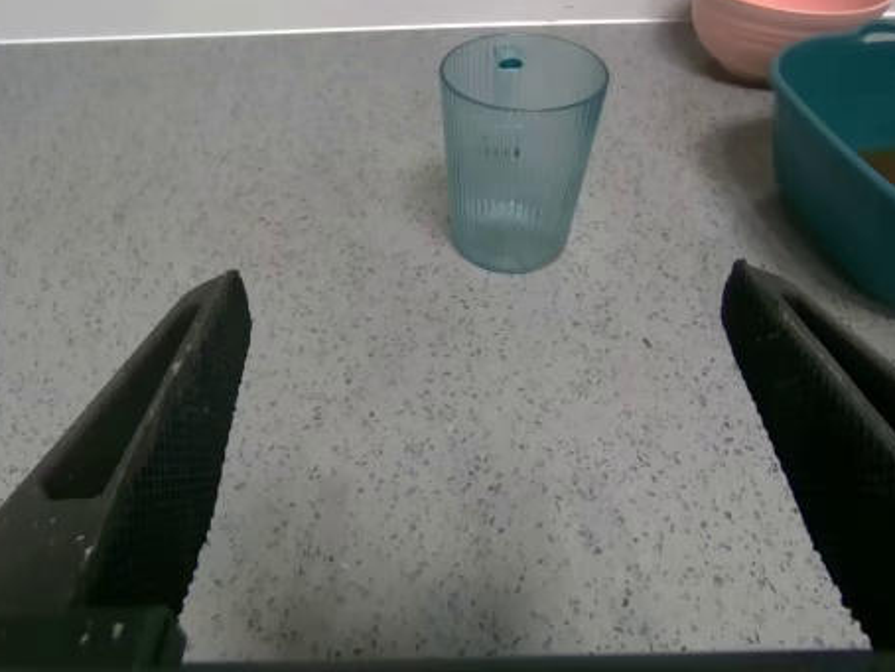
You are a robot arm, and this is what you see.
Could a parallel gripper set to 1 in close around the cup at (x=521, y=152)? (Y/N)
N

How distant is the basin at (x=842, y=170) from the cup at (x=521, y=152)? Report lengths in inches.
roughly 6.5 in

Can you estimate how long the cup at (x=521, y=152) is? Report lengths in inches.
roughly 5.2 in

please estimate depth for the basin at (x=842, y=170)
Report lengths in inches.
roughly 12.5 in

